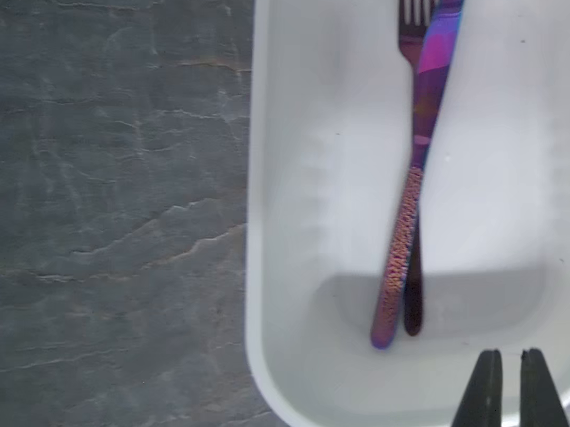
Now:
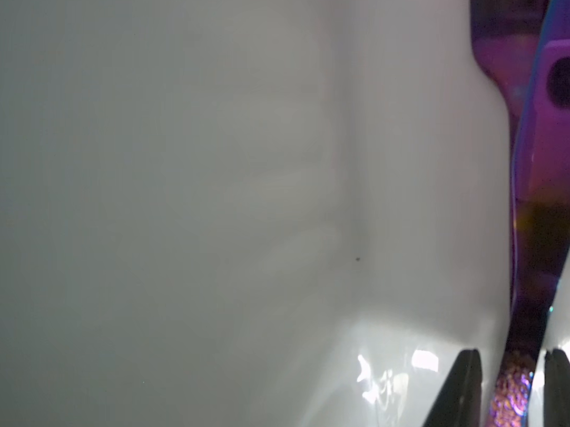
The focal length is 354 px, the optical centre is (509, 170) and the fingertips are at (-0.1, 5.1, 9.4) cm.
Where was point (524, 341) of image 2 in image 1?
[417, 163]
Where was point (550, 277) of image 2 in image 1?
[428, 139]
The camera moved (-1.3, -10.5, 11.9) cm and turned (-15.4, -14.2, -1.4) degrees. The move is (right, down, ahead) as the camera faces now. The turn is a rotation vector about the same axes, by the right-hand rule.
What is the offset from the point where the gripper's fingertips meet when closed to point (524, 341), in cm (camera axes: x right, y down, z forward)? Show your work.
In image 1: (417, 163)
Lens distortion: small
With the camera's turn undone = (417, 163) rotated by (15.4, 14.2, 1.4) degrees = (507, 65)
Parallax in y = 65 - 341 = -276 px
Pixels from centre = 65 - 170 = -105 px
Depth = (focal length * move down - pixels from centre * move ahead) / parallax = (354 * (-10.5) - (-105) * 11.9) / (-276) = (-3717 - (-1249.5)) / (-276) = -2467.5 / (-276) = 8.9 cm
Right of the camera ≈ 0.4 cm
Down from the camera ≈ 4.0 cm
From the fingertips = (right, down, depth) - fingertips = (0.4, 4.0, 8.9) - (-0.1, 5.1, 9.4) = (0.5, -1.1, -0.5) cm
Between the fingers? maybe
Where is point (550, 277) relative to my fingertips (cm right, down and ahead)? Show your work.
In image 1: (428, 139)
Lens distortion: small
With the camera's turn undone = (428, 139) rotated by (15.4, 14.2, 1.4) degrees = (517, 39)
Parallax in y = 39 - 277 = -238 px
Pixels from centre = 39 - 170 = -131 px
Depth = (focal length * move down - pixels from centre * move ahead) / parallax = (354 * (-10.5) - (-131) * 11.9) / (-238) = (-3717 - (-1558.9)) / (-238) = -2158.1 / (-238) = 9.1 cm
Right of the camera ≈ 1.1 cm
Down from the camera ≈ 2.6 cm
From the fingertips = (right, down, depth) - fingertips = (1.1, 2.6, 9.1) - (-0.1, 5.1, 9.4) = (1.2, -2.5, -0.3) cm
Between the fingers? no
